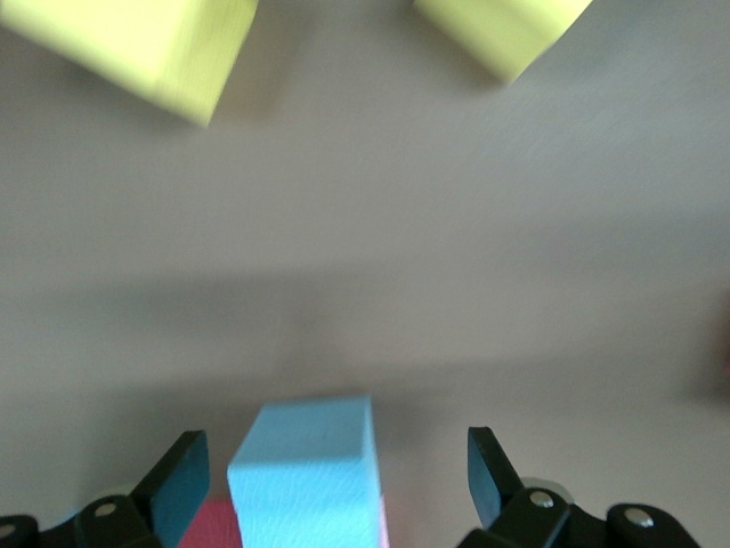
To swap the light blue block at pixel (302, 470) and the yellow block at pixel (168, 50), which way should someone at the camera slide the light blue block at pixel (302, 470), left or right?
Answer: left
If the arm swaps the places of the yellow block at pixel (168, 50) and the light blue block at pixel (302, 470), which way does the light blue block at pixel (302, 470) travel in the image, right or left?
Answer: left
